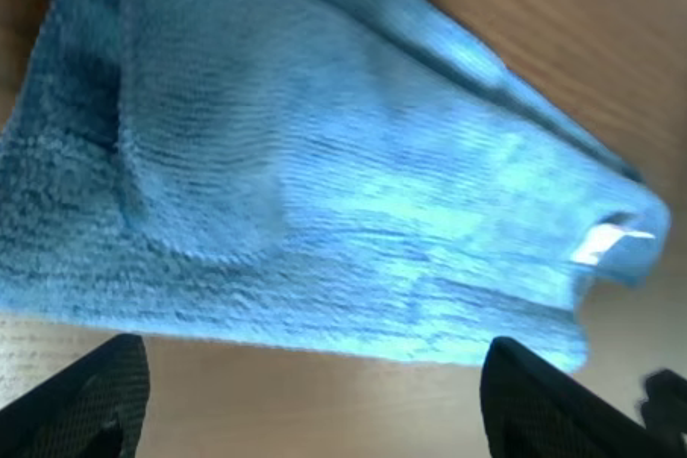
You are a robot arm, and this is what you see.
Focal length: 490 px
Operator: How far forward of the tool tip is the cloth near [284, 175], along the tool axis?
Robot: about 5 cm
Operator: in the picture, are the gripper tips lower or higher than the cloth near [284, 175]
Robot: lower
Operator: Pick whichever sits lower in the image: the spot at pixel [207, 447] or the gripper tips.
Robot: the spot at pixel [207, 447]
